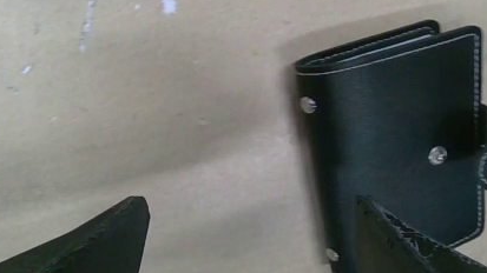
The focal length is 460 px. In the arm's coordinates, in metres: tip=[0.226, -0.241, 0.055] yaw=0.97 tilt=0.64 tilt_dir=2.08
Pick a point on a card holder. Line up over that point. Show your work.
Card holder: at (394, 115)
Going straight down, the gripper lands at: (218, 162)
Error right in the picture ≈ 0.069 m
Error up in the picture ≈ 0.019 m
Picture right, in the arm's axes = (cos(yaw), sin(yaw)) = (cos(0.97), sin(0.97)) = (0.565, 0.825)
Picture up, in the arm's axes = (-sin(yaw), cos(yaw)) = (-0.825, 0.565)
Move = error right × picture right + error up × picture up = 0.069 × (0.565, 0.825) + 0.019 × (-0.825, 0.565) = (0.023, 0.068) m
New position = tip + move = (0.226, -0.241) + (0.023, 0.068) = (0.249, -0.173) m
Distance to move = √(0.023² + 0.068²) = 0.072 m
Lined up to begin with (within 0.02 m)? 0.072 ≥ 0.02, so no
